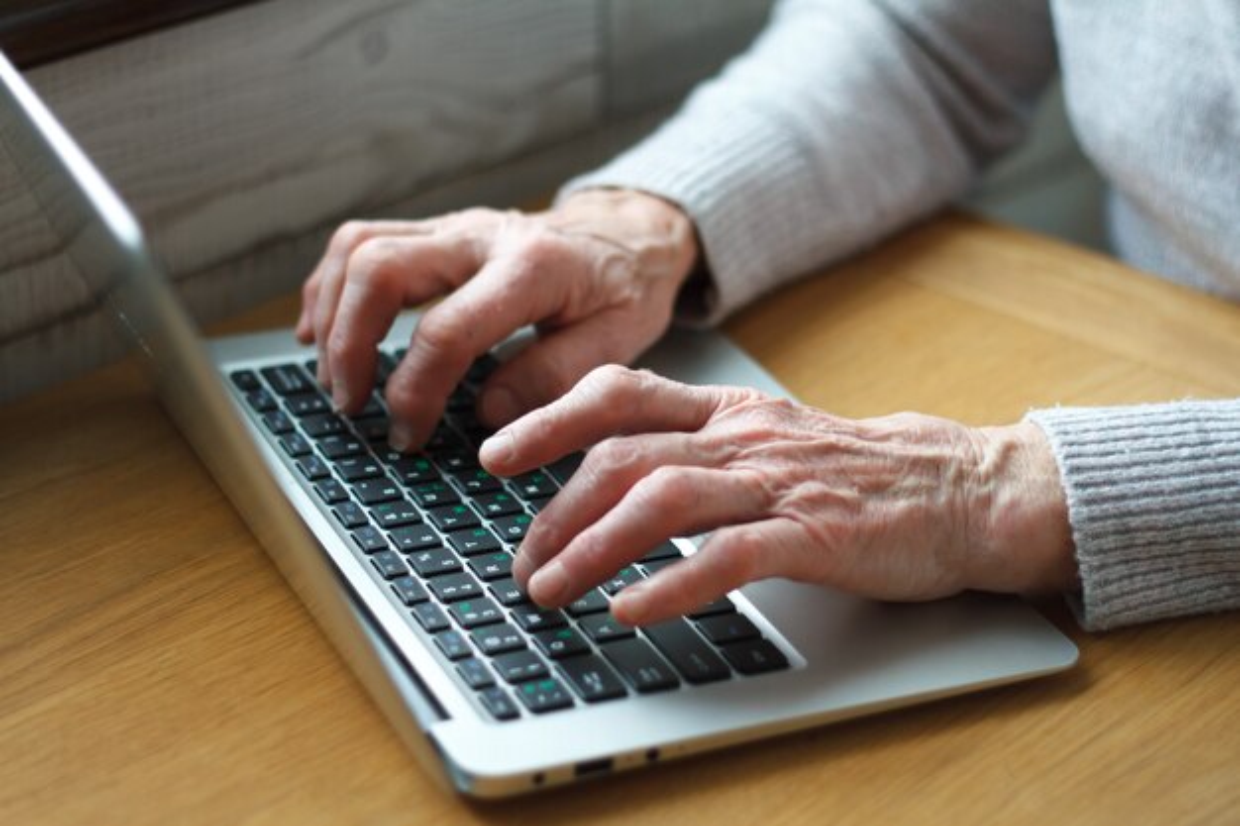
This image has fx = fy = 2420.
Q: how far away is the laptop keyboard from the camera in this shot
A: 894 mm.
